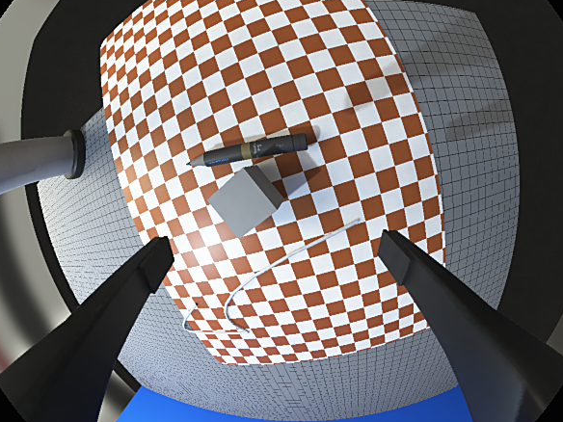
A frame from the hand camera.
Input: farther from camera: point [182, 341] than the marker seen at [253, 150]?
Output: Yes.
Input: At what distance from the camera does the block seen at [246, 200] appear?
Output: Somewhere near 163 mm.
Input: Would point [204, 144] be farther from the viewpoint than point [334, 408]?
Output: No.
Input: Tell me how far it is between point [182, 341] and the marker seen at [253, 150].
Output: Best guess: 349 mm.
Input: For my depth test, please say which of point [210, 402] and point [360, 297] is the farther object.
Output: Point [210, 402] is the farther one.
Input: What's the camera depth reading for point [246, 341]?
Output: Estimated at 266 mm.
